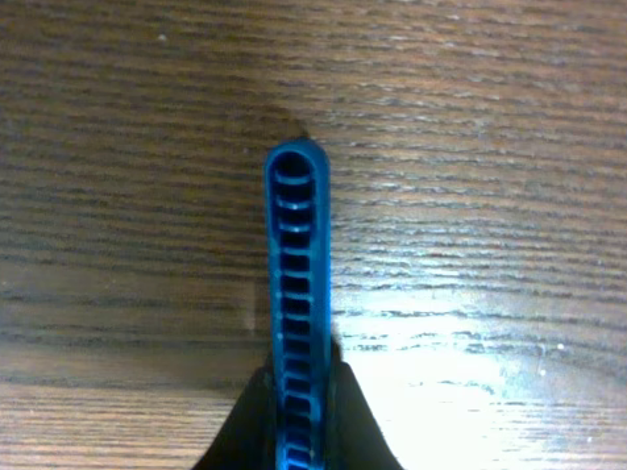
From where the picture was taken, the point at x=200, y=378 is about 9.5 cm away.
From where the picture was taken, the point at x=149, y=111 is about 7.8 cm away.
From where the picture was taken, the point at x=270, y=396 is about 8.1 cm away.
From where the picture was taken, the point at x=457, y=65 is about 8.4 cm away.
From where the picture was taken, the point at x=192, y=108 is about 7.9 cm away.
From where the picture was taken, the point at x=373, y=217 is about 9.0 cm away.
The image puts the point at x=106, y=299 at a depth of 8.7 cm.
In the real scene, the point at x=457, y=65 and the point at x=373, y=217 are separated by 3.4 cm, point to point.
